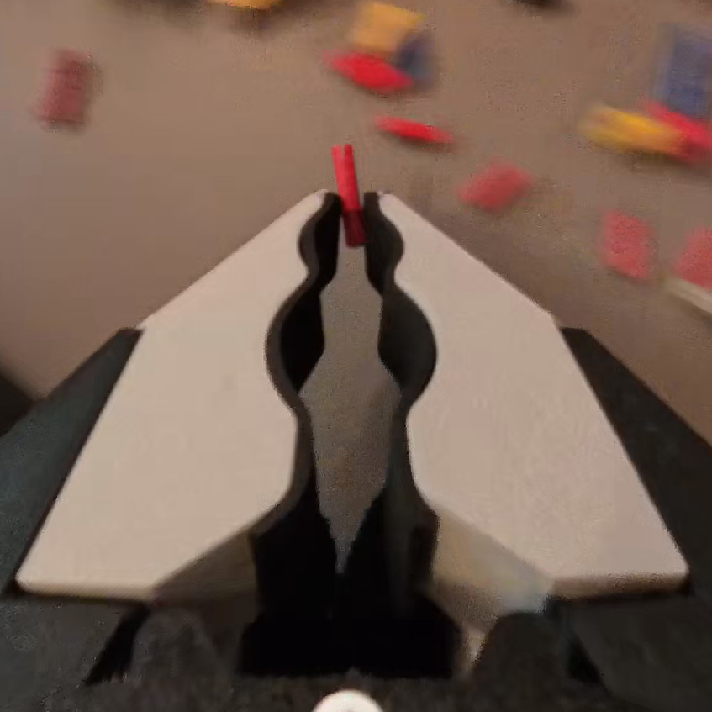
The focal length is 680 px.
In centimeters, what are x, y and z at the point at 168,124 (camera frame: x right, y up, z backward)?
(-5.5, 6.9, -19.1)

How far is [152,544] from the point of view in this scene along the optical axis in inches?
2.78

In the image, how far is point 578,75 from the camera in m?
0.18

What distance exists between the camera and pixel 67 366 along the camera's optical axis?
7.25 inches

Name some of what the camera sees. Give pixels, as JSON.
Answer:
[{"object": "small red pin", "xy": [347, 188]}]

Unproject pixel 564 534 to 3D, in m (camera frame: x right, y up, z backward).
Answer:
(0.021, -0.017, -0.071)

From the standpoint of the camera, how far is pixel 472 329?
0.313 ft

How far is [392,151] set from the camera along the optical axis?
18.4 cm

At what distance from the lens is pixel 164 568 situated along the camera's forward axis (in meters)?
0.07

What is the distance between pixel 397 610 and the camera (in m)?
0.17

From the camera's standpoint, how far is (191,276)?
18.5 centimetres
